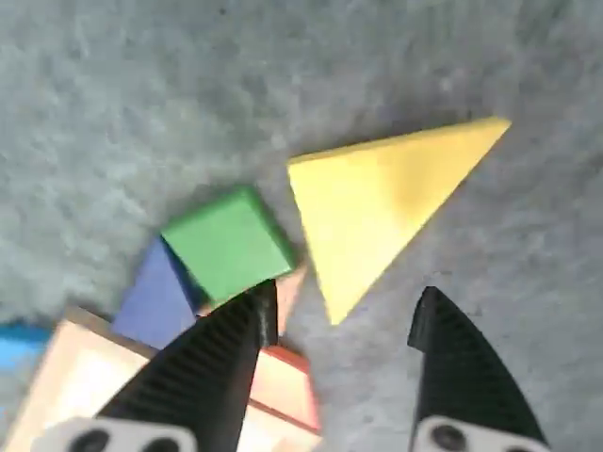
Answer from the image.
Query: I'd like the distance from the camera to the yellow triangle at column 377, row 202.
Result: 13.3 centimetres
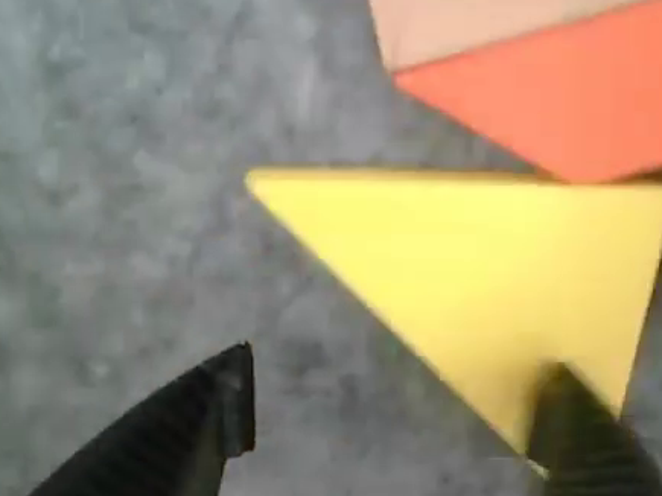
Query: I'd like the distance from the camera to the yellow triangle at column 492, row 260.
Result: 11.7 centimetres
